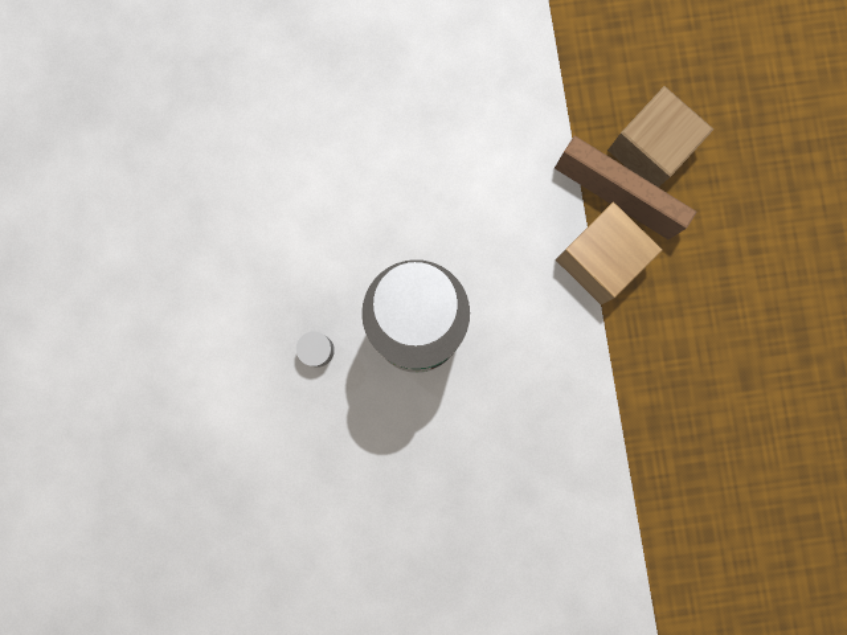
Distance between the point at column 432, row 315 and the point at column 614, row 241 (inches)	5 inches
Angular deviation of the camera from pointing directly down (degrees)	5°
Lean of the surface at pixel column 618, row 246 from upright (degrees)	90°
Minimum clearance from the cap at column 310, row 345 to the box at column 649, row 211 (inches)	6 inches
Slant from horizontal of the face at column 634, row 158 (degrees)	90°
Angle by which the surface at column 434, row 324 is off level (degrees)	0°
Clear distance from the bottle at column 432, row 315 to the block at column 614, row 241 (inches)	2 inches
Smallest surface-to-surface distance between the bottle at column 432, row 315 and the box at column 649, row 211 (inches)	3 inches
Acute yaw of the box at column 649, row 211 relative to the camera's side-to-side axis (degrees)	33°
